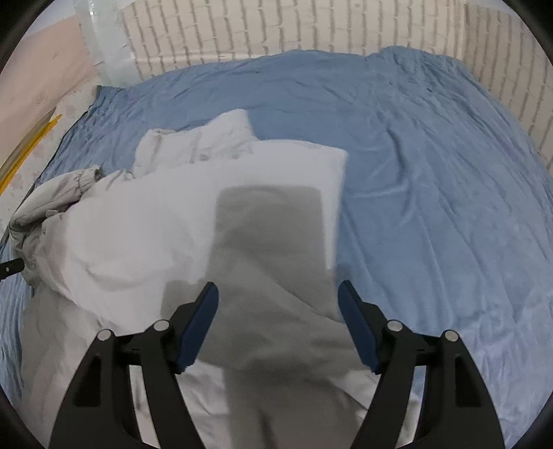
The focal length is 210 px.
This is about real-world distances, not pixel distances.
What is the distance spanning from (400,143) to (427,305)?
0.274m

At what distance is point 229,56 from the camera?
2.546 feet

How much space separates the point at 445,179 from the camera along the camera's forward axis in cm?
25.4

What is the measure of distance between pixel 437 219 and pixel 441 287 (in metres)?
0.094

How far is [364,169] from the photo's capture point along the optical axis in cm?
28.3

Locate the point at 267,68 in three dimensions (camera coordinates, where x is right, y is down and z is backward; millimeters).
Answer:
(-35, -575, -603)

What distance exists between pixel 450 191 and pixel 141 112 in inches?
33.27

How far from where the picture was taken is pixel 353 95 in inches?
16.88

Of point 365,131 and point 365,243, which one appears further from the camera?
point 365,131

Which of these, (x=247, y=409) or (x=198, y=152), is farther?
(x=198, y=152)

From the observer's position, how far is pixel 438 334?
146 millimetres

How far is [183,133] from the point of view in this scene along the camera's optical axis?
27.4cm

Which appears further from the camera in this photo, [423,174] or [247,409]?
[423,174]

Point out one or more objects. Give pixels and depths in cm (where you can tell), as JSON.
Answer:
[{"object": "blue sheet", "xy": [431, 207], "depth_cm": 23.0}, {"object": "sleeve", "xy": [276, 221]}, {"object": "white brick wall", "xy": [276, 27]}, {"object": "jacket", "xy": [138, 225]}]

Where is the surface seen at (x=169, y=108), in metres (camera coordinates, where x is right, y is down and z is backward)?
(-0.317, -0.353, -0.494)

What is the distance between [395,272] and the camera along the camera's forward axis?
196 millimetres

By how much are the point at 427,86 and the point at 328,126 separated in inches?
21.31

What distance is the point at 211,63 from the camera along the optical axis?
743 mm
